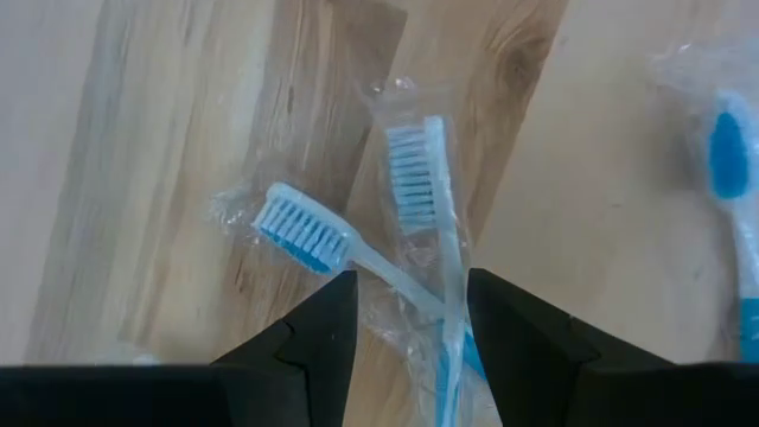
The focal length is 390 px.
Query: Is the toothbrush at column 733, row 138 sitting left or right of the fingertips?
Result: Looks like right.
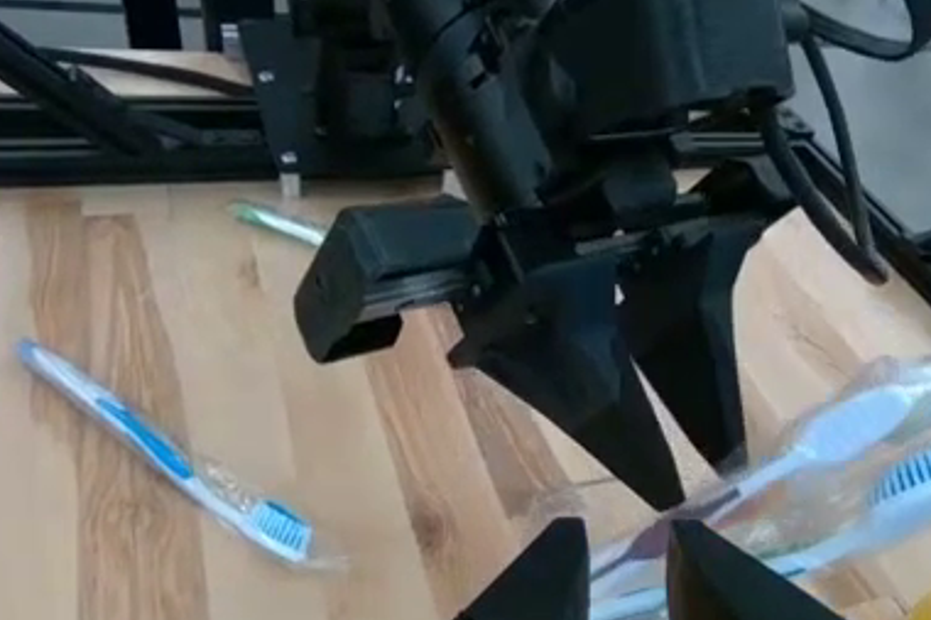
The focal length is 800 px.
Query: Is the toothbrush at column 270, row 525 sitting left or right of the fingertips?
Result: Looks like left.
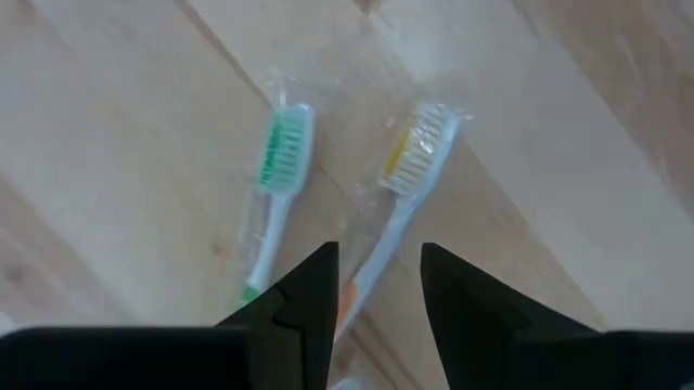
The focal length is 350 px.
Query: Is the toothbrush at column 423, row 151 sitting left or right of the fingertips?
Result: Looks like right.
